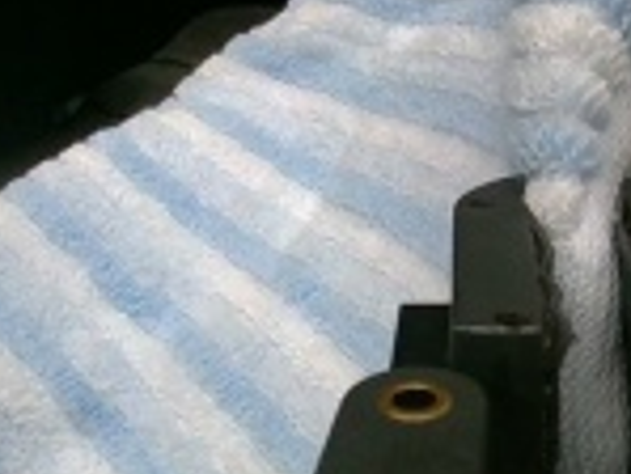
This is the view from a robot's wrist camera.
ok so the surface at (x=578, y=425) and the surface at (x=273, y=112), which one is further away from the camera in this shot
The surface at (x=273, y=112).

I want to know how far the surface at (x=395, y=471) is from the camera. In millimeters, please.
61 mm.

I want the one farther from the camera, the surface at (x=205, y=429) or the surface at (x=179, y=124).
The surface at (x=179, y=124).

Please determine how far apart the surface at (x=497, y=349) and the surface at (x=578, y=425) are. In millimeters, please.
16 mm.

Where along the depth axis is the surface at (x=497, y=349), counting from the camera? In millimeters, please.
75 mm.

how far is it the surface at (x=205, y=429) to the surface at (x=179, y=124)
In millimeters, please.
68 mm.

